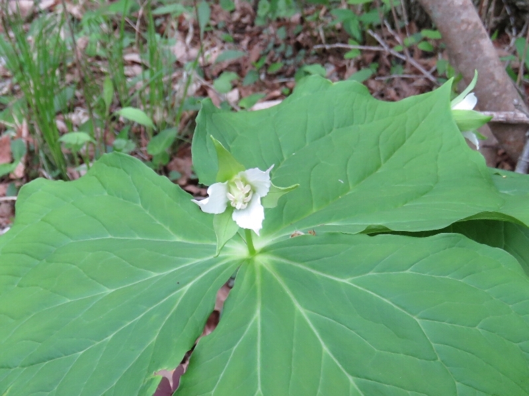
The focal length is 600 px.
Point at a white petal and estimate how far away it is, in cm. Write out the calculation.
Position in the image: (250, 215)
Endpoints: (243, 228), (260, 197)
Apparent size = sqrt((260 - 243)^2 + (228 - 197)^2) = 35 px
Real size: about 1.9 cm
Distance from the camera = focal length * real size / apparent size = 600 * 1.9 / 35 = 32.6 cm
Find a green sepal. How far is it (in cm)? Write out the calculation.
Position in the image: (226, 163)
Endpoints: (210, 135), (231, 178)
Apparent size = sqrt((231 - 210)^2 + (178 - 135)^2) = 48 px
Real size: about 2.5 cm
Distance from the camera = focal length * real size / apparent size = 600 * 2.5 / 48 = 31.2 cm
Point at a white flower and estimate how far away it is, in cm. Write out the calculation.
Position in the image: (240, 198)
Endpoints: (201, 208), (269, 189)
Apparent size = sqrt((269 - 201)^2 + (208 - 189)^2) = 71 px
Real size: about 3.7 cm
Distance from the camera = focal length * real size / apparent size = 600 * 3.7 / 71 = 31.3 cm
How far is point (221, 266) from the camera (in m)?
0.359
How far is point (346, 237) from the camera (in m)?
0.344
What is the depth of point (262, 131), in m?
0.412
